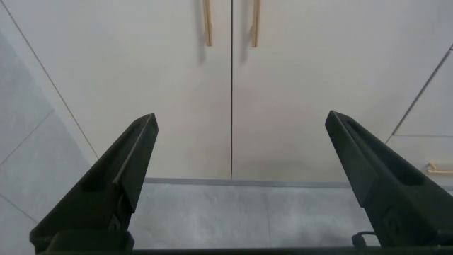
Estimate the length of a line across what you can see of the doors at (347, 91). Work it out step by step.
True size ~ 34.8 cm
Opposite edges: (233, 91), (418, 91)
Size in the image = 418 - 233 = 185 px
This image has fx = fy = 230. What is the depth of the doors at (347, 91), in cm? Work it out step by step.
Distance from the camera = focal length * true size / size in the image = 230 * 34.8 / 185 = 43.3 cm
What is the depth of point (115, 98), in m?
0.492
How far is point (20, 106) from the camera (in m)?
0.452
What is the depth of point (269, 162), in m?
0.588
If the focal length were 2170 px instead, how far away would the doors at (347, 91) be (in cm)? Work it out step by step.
Distance from the camera = focal length * true size / size in the image = 2170 * 34.8 / 185 = 408.2 cm
